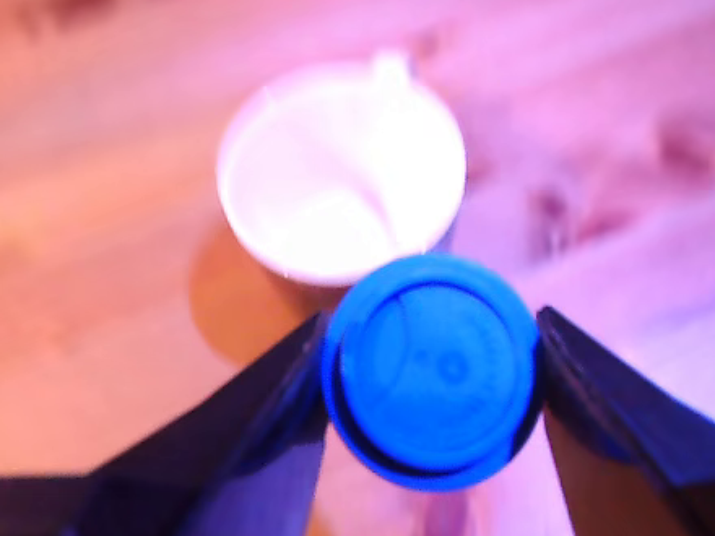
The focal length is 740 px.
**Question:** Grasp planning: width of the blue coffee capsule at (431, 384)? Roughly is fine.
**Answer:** About 0.03 m across.

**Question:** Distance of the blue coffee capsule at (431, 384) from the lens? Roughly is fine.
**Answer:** 0.11 m, roughly.

